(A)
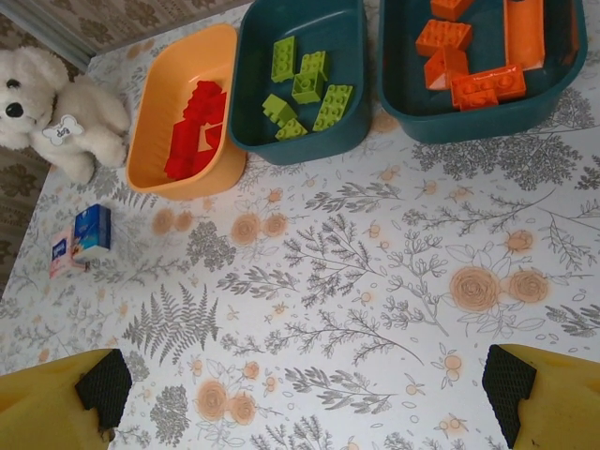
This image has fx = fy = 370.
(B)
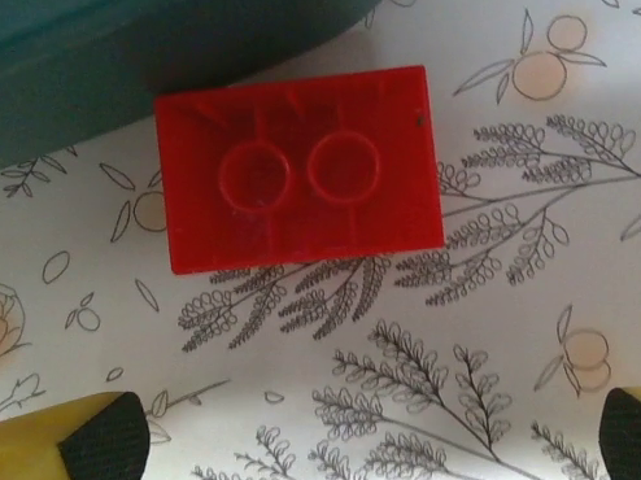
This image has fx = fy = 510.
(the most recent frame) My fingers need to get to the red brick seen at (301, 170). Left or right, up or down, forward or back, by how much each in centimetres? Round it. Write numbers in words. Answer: one centimetre left, four centimetres up, two centimetres forward
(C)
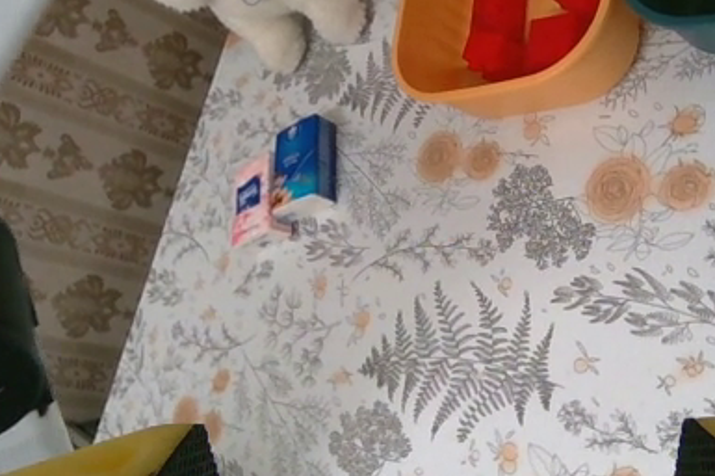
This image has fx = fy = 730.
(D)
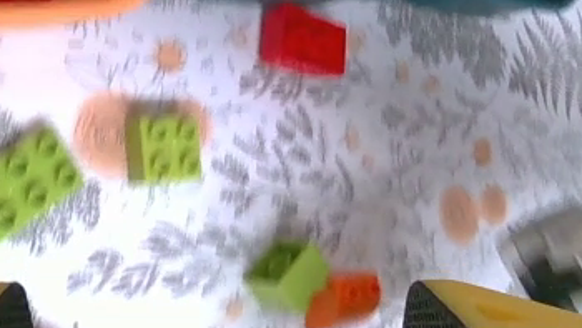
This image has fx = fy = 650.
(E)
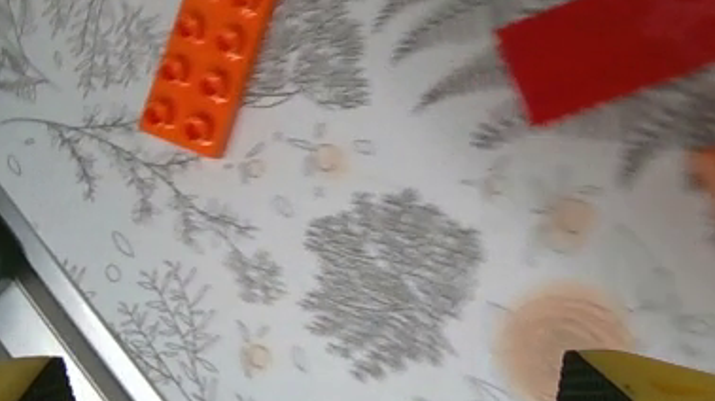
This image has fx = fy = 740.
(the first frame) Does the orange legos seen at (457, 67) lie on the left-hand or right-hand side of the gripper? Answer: right
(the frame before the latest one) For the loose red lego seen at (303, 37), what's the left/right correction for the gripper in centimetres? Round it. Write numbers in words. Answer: five centimetres right
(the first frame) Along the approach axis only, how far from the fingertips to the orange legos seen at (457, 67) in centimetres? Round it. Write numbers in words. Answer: thirty-three centimetres
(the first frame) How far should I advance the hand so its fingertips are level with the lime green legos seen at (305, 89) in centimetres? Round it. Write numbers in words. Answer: forty centimetres
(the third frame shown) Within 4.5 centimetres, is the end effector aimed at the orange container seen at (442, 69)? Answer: no
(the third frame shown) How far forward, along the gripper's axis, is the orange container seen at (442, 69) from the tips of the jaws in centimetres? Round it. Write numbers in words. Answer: forty-three centimetres
